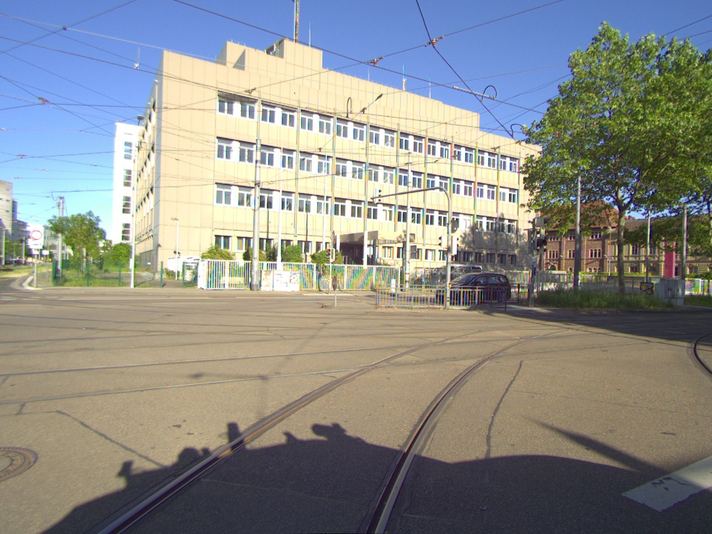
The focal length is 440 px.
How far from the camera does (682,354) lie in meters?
9.00

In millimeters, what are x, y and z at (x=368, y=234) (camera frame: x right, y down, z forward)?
(1303, -3210, 45306)

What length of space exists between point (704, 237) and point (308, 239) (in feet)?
119

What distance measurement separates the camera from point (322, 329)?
10.6 meters

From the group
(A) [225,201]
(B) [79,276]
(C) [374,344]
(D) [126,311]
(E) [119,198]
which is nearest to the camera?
(C) [374,344]

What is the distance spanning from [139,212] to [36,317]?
5625 cm

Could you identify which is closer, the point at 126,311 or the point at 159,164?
the point at 126,311

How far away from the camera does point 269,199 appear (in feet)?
187

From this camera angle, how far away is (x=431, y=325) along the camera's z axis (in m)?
12.6

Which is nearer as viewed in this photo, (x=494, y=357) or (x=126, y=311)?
(x=494, y=357)

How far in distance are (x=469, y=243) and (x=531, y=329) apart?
176ft

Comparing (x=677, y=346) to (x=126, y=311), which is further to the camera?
(x=126, y=311)

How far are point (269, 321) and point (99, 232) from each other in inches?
1018

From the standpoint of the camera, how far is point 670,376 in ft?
22.9

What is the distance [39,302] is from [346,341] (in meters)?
11.6

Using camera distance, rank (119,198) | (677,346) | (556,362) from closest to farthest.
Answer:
1. (556,362)
2. (677,346)
3. (119,198)

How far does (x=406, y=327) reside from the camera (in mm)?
11739

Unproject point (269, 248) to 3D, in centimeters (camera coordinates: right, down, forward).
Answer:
(-872, -177, 4386)

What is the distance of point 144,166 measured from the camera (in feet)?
190

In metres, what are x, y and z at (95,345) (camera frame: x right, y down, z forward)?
(-4.64, 1.34, 7.66)

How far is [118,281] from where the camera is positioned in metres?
27.9

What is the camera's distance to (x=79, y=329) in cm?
927

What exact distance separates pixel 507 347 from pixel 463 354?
1.48 metres
